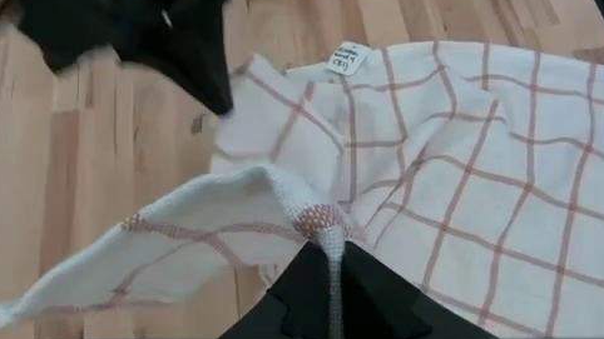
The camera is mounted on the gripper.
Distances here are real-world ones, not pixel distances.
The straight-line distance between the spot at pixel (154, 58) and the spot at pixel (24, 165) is 267 mm.
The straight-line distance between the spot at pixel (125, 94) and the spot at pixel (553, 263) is 475 mm.
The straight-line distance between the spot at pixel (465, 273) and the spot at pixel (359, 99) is 210 mm.
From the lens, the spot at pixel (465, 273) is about 372 mm away.
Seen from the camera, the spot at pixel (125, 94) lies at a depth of 461 mm.
